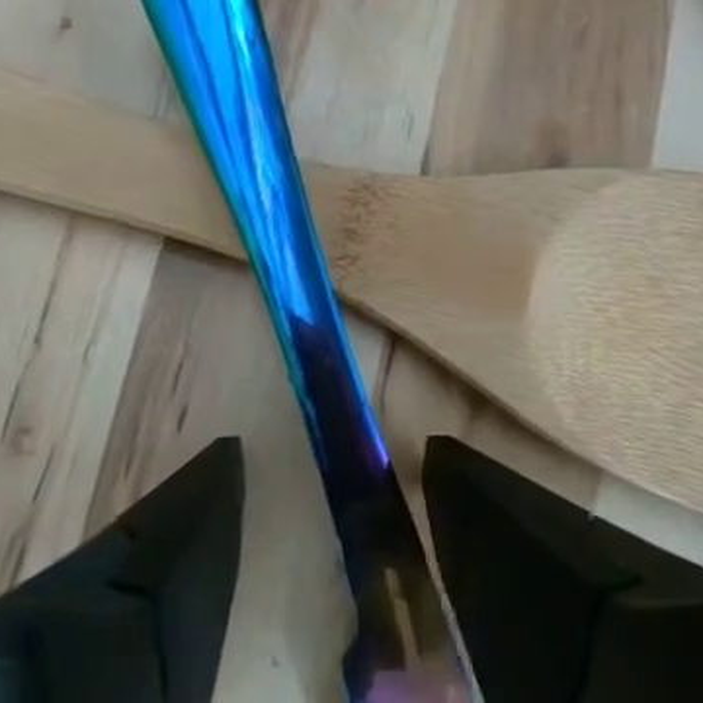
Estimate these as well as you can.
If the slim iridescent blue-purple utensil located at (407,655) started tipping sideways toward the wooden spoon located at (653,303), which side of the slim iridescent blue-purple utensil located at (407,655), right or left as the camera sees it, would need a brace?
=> Right
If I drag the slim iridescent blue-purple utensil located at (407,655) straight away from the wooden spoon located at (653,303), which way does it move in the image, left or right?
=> Left
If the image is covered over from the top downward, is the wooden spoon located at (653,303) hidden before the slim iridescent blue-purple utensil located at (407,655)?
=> Yes
